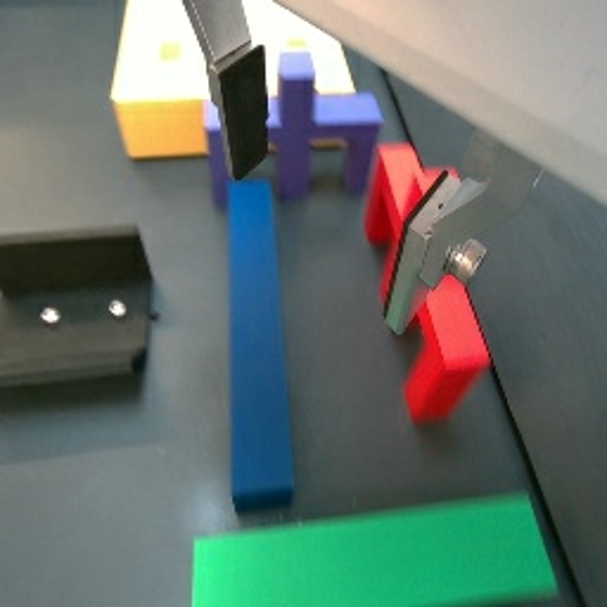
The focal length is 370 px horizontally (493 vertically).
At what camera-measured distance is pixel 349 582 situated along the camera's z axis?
197 millimetres

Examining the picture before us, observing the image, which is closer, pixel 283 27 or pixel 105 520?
pixel 105 520

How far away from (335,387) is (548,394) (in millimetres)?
153

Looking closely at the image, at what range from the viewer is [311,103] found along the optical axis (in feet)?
1.008

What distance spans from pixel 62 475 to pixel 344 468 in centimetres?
19.1

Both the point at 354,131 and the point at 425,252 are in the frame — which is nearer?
the point at 425,252

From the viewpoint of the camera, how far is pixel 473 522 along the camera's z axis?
214 mm

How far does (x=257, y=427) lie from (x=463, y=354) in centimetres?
13.2

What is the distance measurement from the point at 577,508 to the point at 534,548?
0.053 metres

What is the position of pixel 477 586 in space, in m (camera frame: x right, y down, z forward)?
(0.099, 0.116, 0.200)

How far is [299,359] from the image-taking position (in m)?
0.295

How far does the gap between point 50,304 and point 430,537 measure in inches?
11.89

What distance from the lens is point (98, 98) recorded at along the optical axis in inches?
16.72

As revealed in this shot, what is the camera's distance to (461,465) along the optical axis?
0.265 metres

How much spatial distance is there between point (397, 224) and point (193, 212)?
0.192 m

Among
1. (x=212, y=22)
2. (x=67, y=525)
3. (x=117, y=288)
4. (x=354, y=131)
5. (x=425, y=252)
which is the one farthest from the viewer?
(x=354, y=131)

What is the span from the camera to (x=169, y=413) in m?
0.269

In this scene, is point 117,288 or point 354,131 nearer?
point 117,288

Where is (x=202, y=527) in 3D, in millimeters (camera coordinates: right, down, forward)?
(-61, 109, 237)

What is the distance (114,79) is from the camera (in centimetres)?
44.3

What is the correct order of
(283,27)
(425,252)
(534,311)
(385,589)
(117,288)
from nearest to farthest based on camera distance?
1. (425,252)
2. (385,589)
3. (534,311)
4. (117,288)
5. (283,27)

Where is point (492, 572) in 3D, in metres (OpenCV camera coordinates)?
(0.109, 0.112, 0.204)

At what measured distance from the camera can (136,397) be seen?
0.272 meters
